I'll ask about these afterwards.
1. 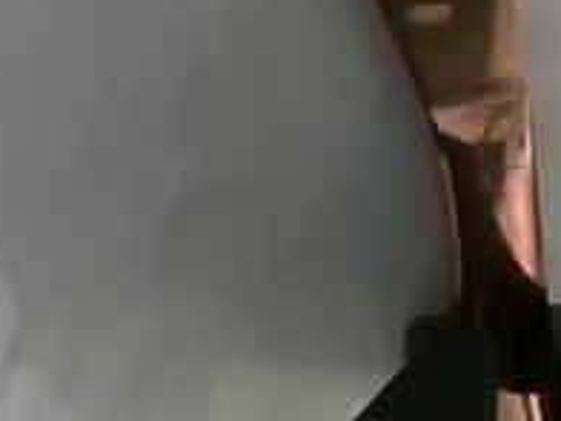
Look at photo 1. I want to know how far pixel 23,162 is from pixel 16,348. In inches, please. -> 0.8 in.
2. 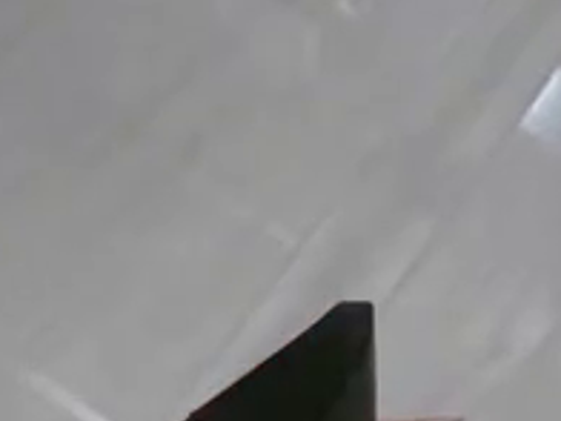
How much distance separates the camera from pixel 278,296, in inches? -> 10.5 in.
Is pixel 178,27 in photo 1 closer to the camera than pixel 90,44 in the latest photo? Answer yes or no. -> Yes.
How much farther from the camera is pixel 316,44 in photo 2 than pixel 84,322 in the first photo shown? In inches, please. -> 7.8 in.
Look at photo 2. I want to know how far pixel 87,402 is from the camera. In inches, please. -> 10.1 in.
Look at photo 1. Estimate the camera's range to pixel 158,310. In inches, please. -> 3.9 in.
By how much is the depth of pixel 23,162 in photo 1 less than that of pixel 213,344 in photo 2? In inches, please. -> 6.7 in.
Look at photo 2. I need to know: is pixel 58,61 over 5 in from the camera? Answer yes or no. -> Yes.
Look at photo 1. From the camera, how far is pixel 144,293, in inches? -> 3.9 in.
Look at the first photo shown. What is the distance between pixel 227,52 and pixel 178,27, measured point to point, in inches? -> 0.2 in.
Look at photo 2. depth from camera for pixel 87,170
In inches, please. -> 11.1 in.
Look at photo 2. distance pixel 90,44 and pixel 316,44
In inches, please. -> 2.7 in.
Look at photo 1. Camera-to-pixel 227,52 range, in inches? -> 3.6 in.
